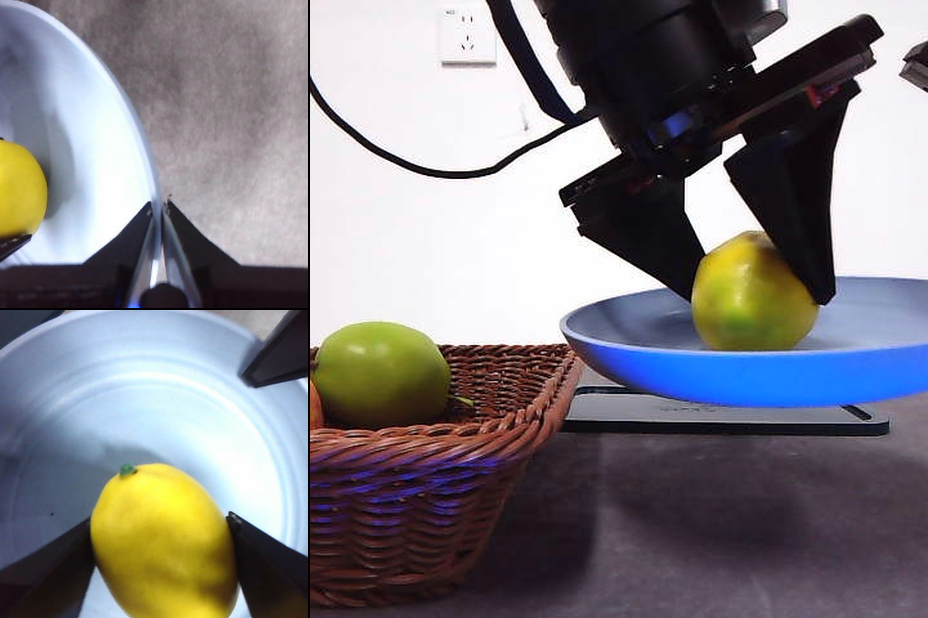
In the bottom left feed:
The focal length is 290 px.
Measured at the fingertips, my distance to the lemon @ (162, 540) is 0.030 m.
